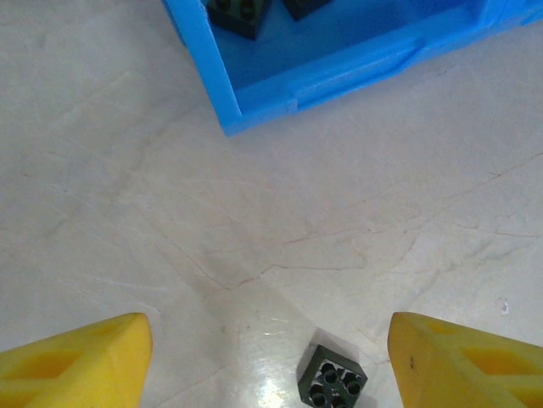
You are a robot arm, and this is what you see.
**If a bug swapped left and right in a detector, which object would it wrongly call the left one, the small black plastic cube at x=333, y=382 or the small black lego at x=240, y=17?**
the small black plastic cube

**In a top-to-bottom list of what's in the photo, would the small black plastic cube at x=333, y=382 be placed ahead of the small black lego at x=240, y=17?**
no

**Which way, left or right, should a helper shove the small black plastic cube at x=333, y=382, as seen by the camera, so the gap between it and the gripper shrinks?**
left

